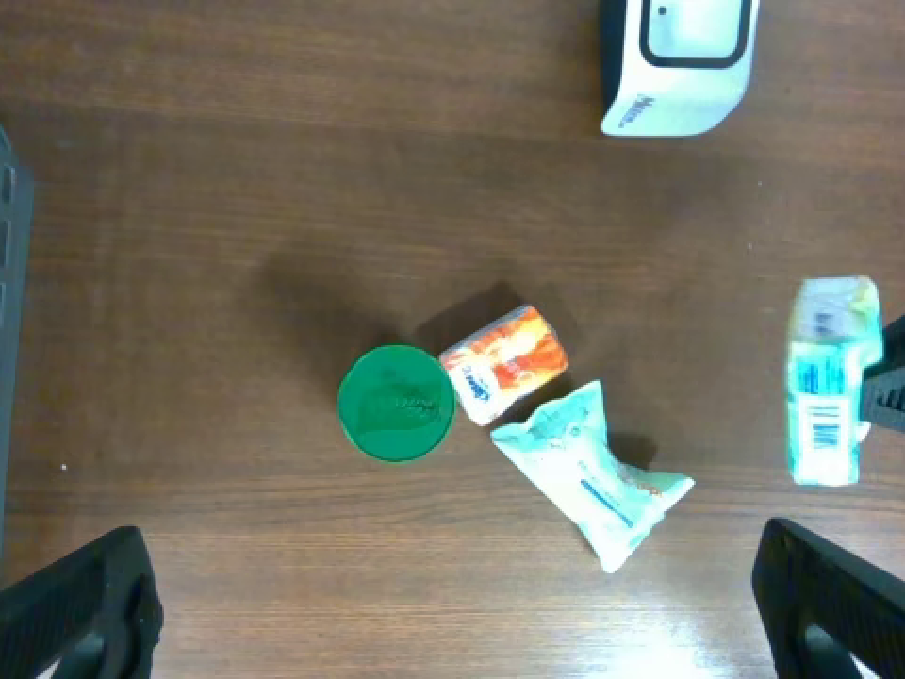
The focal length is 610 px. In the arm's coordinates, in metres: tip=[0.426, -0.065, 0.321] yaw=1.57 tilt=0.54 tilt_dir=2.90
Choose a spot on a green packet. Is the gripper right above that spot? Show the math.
Green packet: at (836, 332)
Going straight down, the gripper lands at: (395, 430)
Offset right in the image ≈ 0.160 m
Offset up in the image ≈ 0.047 m
Image right, in the arm's axes = (cos(yaw), sin(yaw)) = (cos(1.57), sin(1.57)) = (0.001, 1.000)
Image up, in the arm's axes = (-sin(yaw), cos(yaw)) = (-1.000, 0.001)
Move = offset right × image right + offset up × image up = 0.160 × (0.001, 1.000) + 0.047 × (-1.000, 0.001) = (-0.047, 0.160) m
Goal = tip + move = (0.426, -0.065) + (-0.047, 0.160) = (0.379, 0.095) m
Length of the move = √((-0.047)² + 0.160²) = 0.167 m
Lined up (within 0.02 m)? 0.167 ≥ 0.02, so no
